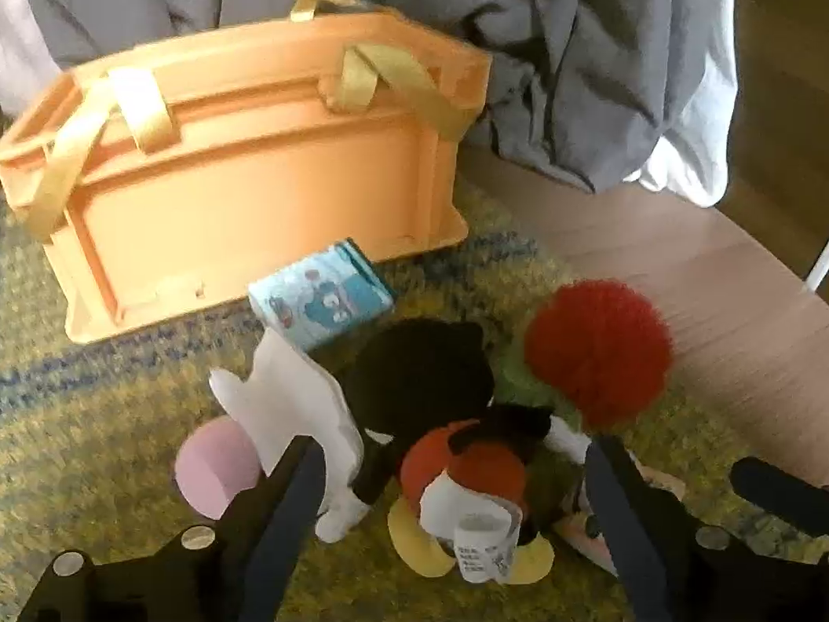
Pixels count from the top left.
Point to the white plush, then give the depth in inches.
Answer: (296,406), 8.6 inches
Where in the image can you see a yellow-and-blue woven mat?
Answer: (92,414)
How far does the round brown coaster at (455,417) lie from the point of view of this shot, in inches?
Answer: no round brown coaster in view
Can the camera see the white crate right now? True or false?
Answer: false
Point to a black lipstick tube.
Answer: not in frame
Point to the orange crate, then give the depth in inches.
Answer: (241,170), 9.4 inches
